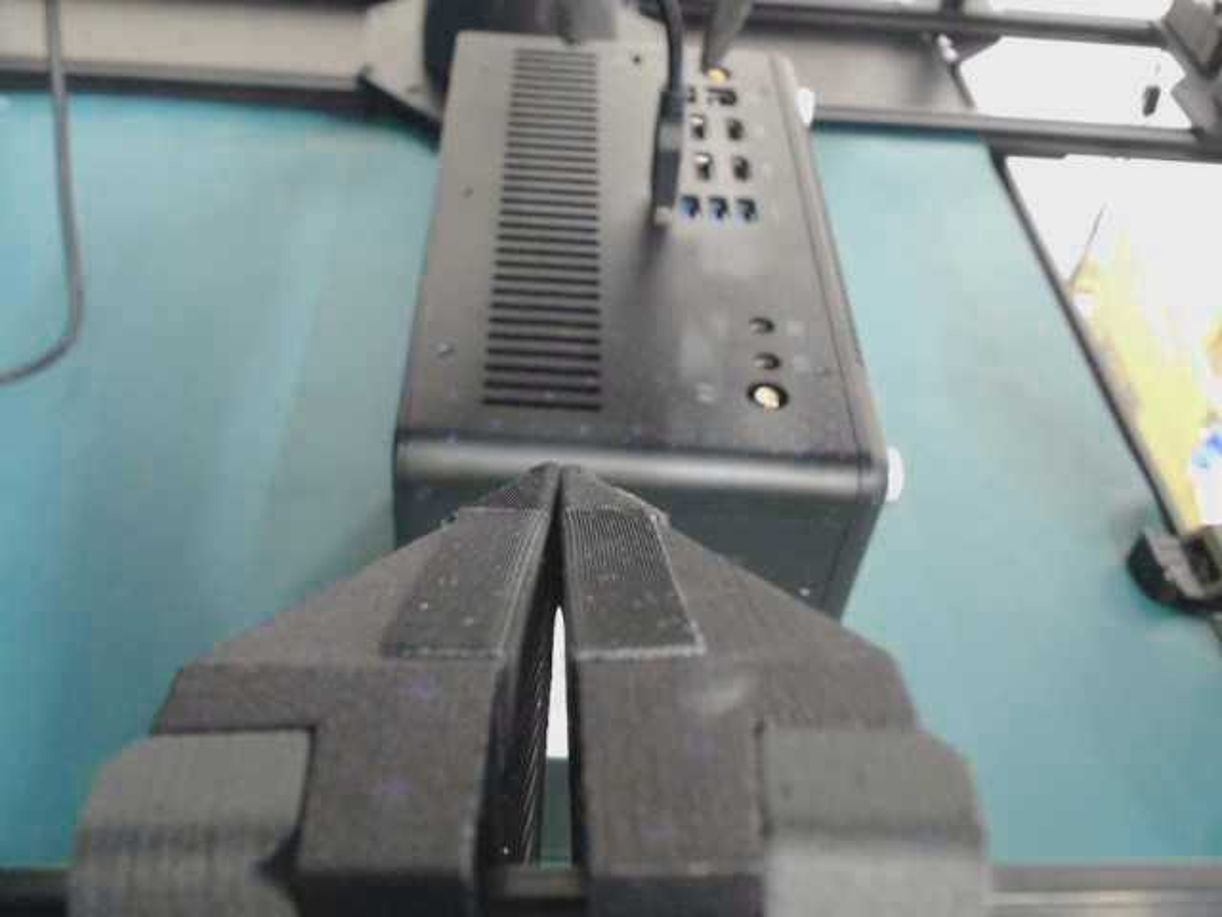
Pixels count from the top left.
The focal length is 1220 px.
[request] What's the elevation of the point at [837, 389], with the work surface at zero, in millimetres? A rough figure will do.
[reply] Its height is 191mm.
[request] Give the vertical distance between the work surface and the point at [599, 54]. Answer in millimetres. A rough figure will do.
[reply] It's 189mm up.
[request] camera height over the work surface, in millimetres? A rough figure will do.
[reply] The camera is at 390mm.
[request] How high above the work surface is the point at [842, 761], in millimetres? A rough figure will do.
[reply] It's 336mm up.
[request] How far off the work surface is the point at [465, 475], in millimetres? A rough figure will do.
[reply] Its height is 183mm.
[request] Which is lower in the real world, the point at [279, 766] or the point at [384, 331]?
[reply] It's the point at [384, 331].
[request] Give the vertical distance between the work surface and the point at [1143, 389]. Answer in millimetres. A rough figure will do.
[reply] It's 0mm up.
